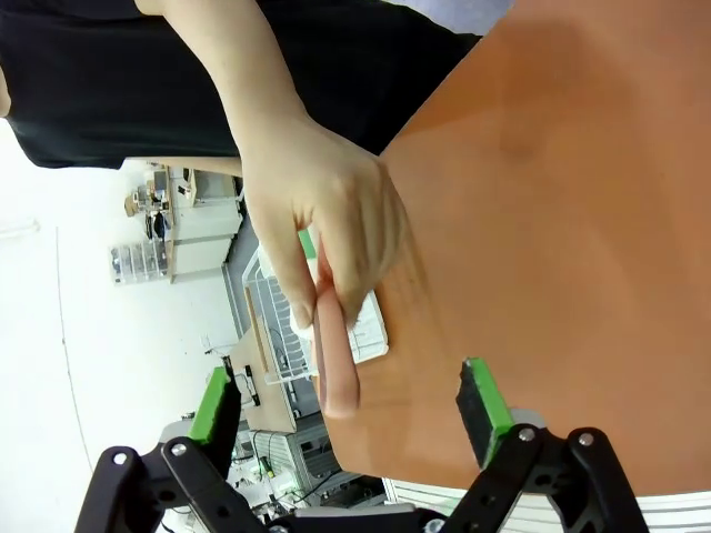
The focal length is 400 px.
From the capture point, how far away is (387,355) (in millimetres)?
763

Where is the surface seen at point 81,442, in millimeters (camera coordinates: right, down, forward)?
(-3554, 2181, 4027)

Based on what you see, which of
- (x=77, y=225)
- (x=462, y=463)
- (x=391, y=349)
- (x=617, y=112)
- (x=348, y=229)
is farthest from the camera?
(x=77, y=225)

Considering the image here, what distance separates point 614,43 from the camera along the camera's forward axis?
30.2 cm

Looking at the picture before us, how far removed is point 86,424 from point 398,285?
5.30m

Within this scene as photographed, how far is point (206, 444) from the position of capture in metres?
0.10

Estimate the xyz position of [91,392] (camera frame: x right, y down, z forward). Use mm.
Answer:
(-3432, 1537, 4280)

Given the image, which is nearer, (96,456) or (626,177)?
(626,177)

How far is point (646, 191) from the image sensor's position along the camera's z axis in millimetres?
315

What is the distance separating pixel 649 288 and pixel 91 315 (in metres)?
5.67

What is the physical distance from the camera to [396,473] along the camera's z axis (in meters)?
0.79

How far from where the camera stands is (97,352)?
4443mm

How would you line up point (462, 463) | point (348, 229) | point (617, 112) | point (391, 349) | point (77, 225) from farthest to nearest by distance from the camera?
point (77, 225) > point (391, 349) > point (462, 463) > point (617, 112) > point (348, 229)

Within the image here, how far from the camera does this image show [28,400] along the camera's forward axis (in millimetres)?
3796

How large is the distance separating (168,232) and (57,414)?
2905mm

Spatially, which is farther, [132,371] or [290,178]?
[132,371]

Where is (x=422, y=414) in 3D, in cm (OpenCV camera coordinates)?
(12.0, 25.2, 68.6)

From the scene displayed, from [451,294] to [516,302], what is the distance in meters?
0.12

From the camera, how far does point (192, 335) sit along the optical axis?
5.14m

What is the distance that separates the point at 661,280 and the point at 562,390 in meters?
0.18

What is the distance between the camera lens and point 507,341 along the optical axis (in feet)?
1.65

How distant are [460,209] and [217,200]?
13.344 ft

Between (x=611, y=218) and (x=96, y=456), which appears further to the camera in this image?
(x=96, y=456)
